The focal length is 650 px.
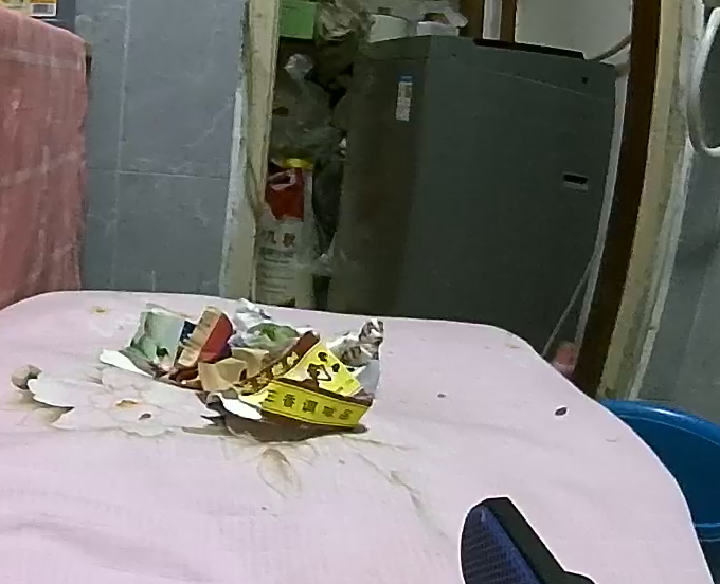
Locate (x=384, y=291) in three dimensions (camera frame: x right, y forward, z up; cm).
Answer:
(5.7, 146.9, 0.1)

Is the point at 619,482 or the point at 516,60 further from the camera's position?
the point at 516,60

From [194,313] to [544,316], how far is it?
3.756 feet

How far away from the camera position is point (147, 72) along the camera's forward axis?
2.681 ft

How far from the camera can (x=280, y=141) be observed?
190.1 cm

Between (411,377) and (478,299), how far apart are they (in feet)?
3.289

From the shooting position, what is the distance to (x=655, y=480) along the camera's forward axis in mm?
362

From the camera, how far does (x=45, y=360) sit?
372 millimetres

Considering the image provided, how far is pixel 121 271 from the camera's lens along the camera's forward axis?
2.906 ft

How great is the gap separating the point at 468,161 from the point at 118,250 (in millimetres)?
769

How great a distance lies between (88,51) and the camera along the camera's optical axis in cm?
78.0

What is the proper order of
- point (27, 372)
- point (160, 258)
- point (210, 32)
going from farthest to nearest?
point (160, 258)
point (210, 32)
point (27, 372)

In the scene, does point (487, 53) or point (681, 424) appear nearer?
point (681, 424)

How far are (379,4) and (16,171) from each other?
1.886m

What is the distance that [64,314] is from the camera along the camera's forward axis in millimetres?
452

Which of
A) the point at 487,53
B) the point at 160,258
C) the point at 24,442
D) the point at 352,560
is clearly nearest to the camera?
the point at 352,560

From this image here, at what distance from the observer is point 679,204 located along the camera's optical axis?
1055 mm

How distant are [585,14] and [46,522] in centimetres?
174.5

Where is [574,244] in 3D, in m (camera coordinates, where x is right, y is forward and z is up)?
(0.509, 1.471, 0.111)

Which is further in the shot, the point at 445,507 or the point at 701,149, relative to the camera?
the point at 701,149

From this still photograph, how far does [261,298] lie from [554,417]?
1499 millimetres

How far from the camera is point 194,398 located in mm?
366

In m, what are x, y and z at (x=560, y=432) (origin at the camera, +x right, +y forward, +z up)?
(0.133, 0.400, -0.087)
